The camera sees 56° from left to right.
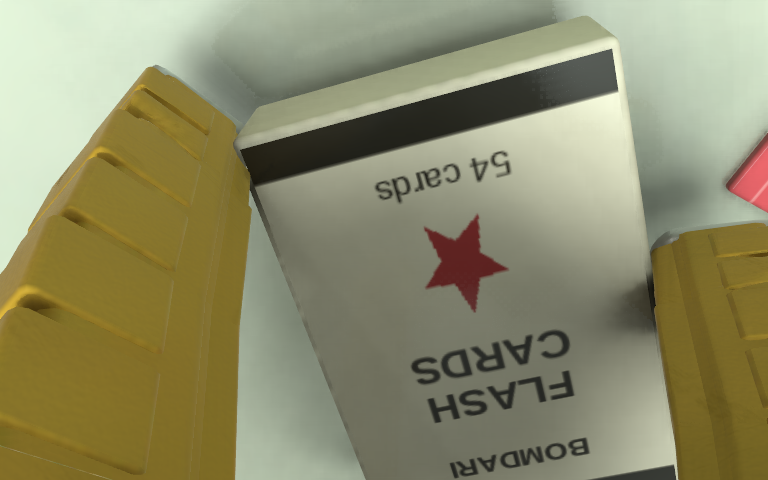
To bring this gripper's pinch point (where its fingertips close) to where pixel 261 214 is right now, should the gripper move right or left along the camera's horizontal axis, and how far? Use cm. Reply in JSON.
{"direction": "left", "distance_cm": 2.6}

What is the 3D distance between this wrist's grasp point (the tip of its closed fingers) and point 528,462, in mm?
34

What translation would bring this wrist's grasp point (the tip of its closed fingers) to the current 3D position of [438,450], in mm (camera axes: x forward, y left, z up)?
(2, -5, -23)

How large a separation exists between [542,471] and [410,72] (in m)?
0.079

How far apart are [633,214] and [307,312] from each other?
0.184ft

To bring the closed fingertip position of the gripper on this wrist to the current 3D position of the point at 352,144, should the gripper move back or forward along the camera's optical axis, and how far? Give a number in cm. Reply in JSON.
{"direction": "back", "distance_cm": 2.5}

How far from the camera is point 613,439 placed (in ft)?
0.438

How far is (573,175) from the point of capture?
0.363 feet

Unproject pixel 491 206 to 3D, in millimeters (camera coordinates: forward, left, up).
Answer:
(113, -17, 5)

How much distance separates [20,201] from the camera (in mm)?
160

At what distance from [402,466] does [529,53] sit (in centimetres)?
8.0

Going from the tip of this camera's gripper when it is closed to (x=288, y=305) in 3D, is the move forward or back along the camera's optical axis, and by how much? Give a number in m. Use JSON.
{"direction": "forward", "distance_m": 0.035}

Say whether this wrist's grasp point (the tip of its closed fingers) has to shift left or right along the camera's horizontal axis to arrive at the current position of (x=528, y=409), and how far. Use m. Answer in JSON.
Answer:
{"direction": "right", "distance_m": 0.021}

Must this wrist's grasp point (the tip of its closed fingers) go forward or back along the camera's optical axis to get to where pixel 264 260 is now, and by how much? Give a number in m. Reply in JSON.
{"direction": "forward", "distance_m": 0.030}

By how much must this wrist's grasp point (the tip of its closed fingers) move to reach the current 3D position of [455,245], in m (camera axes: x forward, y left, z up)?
(-0.018, -0.006, 0.016)

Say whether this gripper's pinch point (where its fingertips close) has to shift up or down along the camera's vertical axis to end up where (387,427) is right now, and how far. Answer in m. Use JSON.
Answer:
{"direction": "down", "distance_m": 0.018}

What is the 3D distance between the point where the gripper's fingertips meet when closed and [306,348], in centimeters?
4.8

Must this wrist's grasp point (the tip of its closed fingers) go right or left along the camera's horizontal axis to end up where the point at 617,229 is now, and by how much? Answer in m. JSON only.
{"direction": "right", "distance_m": 0.031}

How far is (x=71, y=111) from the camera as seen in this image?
5.92 inches

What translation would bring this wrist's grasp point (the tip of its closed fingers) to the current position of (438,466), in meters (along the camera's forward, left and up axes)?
(0.004, -0.005, -0.027)
